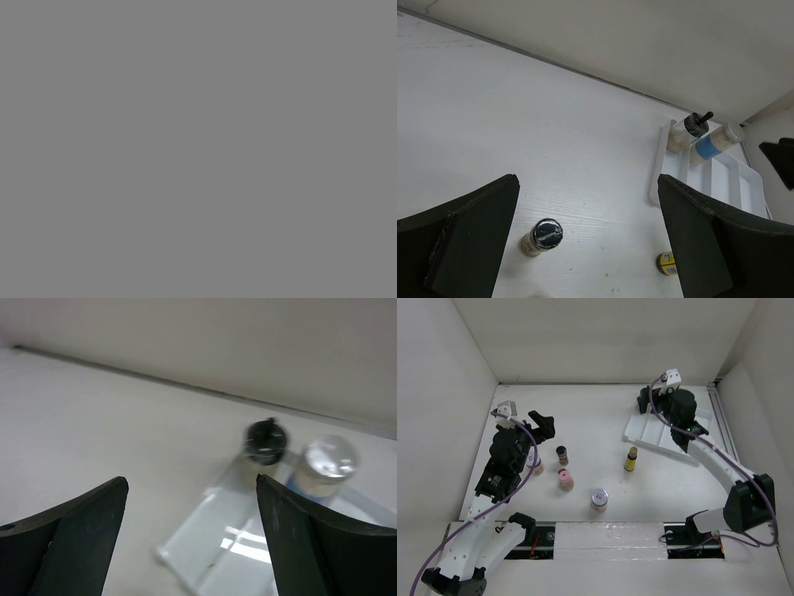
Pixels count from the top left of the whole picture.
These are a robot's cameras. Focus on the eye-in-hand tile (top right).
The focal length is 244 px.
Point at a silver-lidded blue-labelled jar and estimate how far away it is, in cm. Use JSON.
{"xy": [713, 141], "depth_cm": 61.3}
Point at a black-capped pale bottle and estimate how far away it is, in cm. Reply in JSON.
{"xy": [688, 129], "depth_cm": 60.2}
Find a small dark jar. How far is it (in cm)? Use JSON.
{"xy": [541, 236], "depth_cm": 32.0}
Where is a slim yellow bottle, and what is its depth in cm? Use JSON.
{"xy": [666, 262], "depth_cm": 47.9}
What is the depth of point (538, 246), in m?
0.32
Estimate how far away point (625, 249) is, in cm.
47.8
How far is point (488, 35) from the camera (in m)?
0.57
